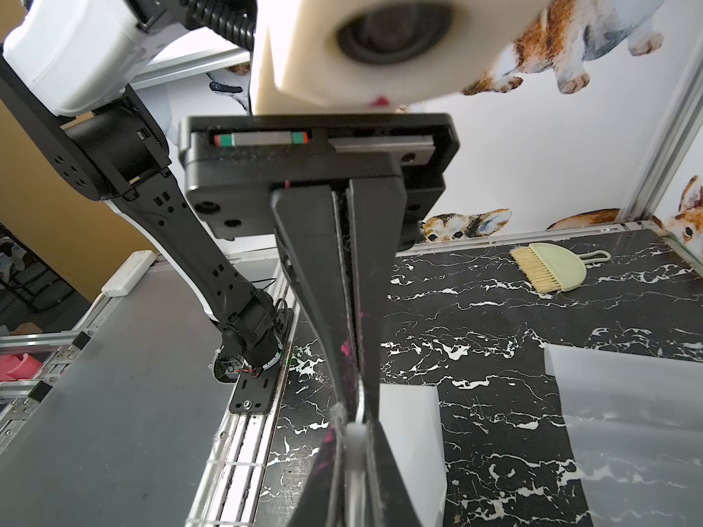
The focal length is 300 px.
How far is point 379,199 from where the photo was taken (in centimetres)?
9.8

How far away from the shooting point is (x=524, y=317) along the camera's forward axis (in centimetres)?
49.4

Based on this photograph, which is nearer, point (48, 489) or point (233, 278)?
point (233, 278)

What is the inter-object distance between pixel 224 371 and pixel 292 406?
0.16m

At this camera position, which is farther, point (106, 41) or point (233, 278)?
point (233, 278)

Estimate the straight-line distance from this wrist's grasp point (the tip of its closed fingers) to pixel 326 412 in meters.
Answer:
0.40

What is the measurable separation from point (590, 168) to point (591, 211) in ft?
0.34

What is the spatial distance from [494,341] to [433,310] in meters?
0.11

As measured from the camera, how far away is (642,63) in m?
0.47

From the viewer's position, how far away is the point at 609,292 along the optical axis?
1.617 feet

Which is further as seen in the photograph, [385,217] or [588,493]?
[588,493]

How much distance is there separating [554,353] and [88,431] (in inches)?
30.97

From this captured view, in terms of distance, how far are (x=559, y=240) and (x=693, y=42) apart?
1.067 ft

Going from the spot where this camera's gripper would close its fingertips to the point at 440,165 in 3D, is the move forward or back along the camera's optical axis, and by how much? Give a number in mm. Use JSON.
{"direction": "forward", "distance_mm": 24}

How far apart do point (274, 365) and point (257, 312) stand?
0.12 m

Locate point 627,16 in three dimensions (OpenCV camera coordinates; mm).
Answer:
(412, -343, 437)

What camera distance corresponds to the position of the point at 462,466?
0.37 metres

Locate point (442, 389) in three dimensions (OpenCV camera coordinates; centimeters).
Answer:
(13.7, 17.8, 44.0)

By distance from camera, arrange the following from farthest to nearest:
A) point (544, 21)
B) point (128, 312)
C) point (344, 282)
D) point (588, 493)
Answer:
point (128, 312) → point (544, 21) → point (588, 493) → point (344, 282)

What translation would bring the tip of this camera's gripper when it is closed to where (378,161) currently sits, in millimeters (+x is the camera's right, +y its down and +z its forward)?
(7, -84, 6)

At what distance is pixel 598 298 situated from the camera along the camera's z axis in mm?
488

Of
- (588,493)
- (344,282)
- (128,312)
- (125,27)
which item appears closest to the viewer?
(344,282)

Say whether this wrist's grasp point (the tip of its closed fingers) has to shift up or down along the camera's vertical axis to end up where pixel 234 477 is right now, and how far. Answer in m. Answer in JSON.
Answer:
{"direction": "down", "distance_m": 0.232}

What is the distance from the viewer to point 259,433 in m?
0.46

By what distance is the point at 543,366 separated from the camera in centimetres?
43.1

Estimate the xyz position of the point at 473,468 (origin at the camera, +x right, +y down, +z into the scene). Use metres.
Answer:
(0.154, 0.240, 0.365)

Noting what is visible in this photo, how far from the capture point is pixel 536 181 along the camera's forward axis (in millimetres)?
613
